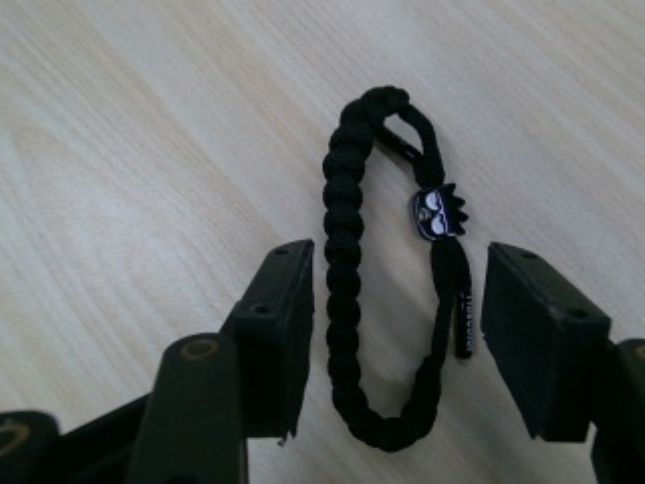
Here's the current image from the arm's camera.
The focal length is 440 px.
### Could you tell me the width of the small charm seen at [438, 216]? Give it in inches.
0.5 inches

